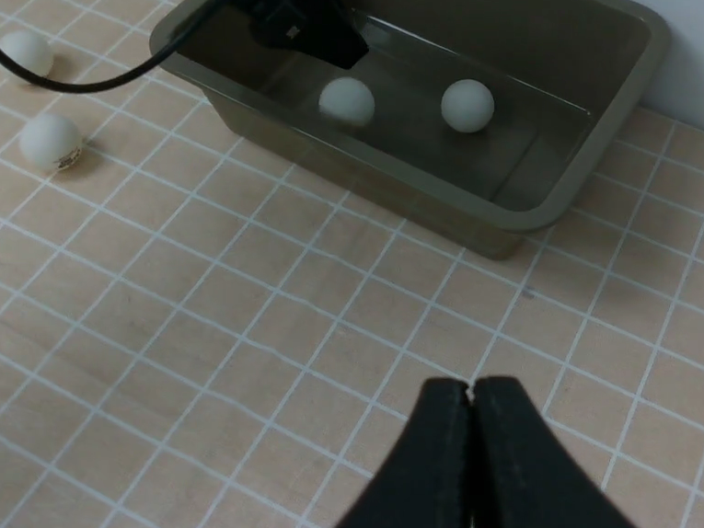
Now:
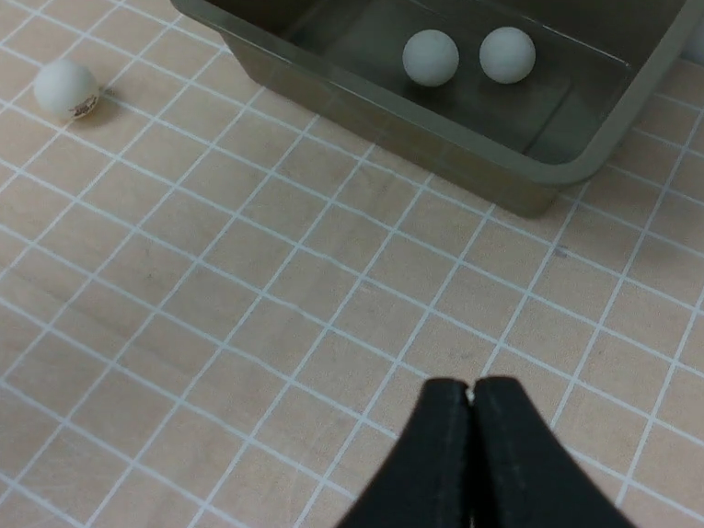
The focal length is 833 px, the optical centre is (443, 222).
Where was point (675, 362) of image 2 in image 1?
[638, 398]
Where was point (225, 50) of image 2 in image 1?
[204, 101]
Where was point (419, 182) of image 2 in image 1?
[392, 227]
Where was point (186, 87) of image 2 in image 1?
[166, 138]
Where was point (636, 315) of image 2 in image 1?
[600, 352]
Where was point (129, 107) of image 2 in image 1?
[111, 158]
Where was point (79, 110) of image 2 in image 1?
[63, 162]
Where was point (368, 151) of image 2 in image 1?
[343, 198]
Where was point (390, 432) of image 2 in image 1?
[366, 471]
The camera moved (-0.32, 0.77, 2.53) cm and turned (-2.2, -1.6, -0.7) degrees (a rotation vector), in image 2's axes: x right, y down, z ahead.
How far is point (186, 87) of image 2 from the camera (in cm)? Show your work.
In image 1: (166, 138)
Lens distortion: small
Without the rotation = (166, 138) rotated by (2.2, 1.6, 0.7) degrees = (192, 103)
Parallax in y = 103 - 87 = 16 px
Pixels from centre = 103 - 222 = -119 px
Depth = (focal length * move down - pixels from centre * move ahead) / parallax = (833 * 0.77 - (-119) * 2.53) / 16 = (641.41 - (-301.07)) / 16 = 942.48 / 16 = 58.9 cm
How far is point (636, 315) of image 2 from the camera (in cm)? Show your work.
In image 1: (600, 352)
Lens distortion: small
Without the rotation = (600, 352) rotated by (2.2, 1.6, 0.7) degrees = (622, 322)
Parallax in x = 622 - 636 = -14 px
Pixels from centre = 622 - 443 = 179 px
Depth = (focal length * move right - pixels from centre * move ahead) / parallax = (833 * (-0.32) - 179 * 2.53) / (-14) = (-266.56 - 452.87) / (-14) = -719.43 / (-14) = 51.4 cm
